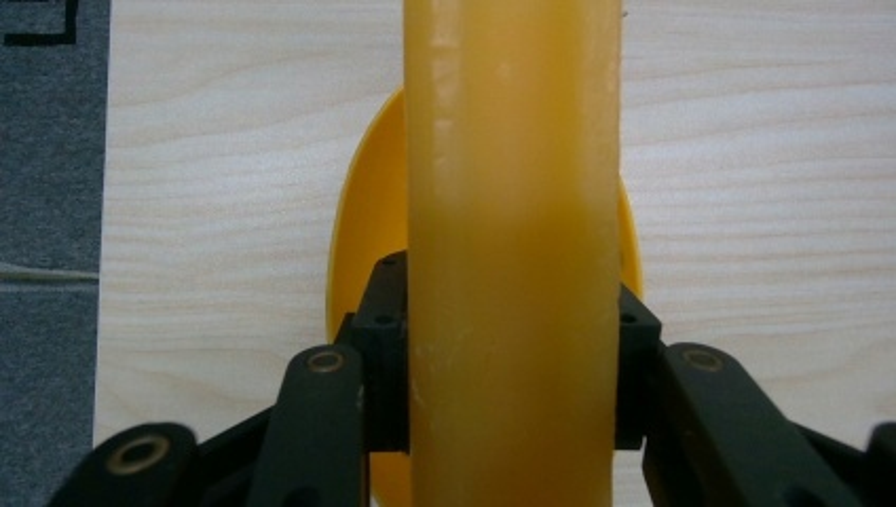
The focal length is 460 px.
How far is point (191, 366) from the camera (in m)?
0.163
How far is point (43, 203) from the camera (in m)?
0.776
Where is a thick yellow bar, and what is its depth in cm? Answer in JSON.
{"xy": [512, 60], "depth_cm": 6.0}
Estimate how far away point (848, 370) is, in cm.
17.6
